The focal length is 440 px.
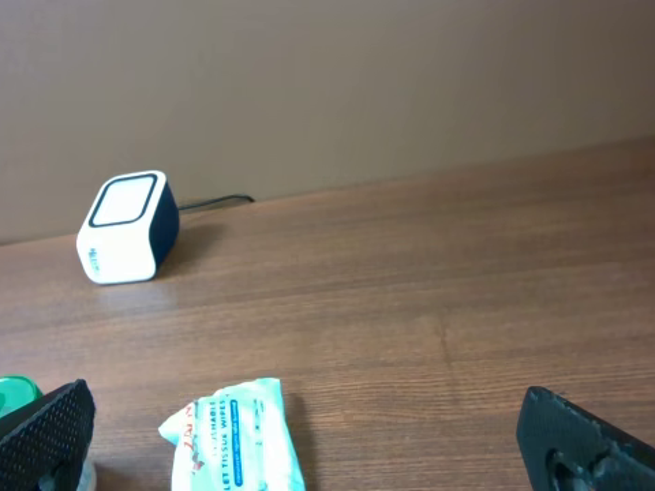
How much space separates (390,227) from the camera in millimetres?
499

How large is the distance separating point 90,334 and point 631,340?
1.478ft

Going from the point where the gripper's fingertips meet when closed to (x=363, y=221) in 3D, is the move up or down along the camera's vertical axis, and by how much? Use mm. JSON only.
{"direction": "up", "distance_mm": 62}

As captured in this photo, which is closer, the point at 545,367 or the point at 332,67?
the point at 545,367

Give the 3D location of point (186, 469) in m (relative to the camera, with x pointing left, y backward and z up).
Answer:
(0.075, -0.231, -0.119)

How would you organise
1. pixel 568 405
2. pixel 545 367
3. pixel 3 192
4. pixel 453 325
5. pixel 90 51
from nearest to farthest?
pixel 568 405, pixel 545 367, pixel 453 325, pixel 90 51, pixel 3 192

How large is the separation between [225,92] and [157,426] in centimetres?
40.3

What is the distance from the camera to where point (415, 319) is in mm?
360

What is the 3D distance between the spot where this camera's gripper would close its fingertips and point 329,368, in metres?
0.241

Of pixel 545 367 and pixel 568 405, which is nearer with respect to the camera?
pixel 568 405

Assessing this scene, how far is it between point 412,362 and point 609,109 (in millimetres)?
457

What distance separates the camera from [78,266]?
1.804ft

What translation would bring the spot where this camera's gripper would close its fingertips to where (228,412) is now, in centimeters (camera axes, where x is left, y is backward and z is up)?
(5.4, -16.7, -6.5)

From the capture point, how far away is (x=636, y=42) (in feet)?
1.730

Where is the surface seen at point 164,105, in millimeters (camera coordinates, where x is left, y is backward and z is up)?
(210, -558, 180)

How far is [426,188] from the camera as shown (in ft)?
1.857

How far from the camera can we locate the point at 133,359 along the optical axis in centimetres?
37.6

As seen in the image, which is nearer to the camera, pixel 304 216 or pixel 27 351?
pixel 27 351

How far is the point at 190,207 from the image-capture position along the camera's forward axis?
0.632 m

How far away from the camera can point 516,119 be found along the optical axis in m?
0.572

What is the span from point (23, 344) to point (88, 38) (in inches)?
14.20

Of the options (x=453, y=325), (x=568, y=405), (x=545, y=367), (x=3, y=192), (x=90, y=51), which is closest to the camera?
(x=568, y=405)

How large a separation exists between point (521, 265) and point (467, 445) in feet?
0.632

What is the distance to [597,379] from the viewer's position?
0.286 meters

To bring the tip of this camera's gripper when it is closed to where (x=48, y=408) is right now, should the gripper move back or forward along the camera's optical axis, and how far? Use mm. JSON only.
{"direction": "back", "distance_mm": 18}

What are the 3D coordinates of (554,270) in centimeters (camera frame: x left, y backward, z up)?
(-19.3, -38.4, -2.1)

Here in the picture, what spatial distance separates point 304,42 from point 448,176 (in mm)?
246
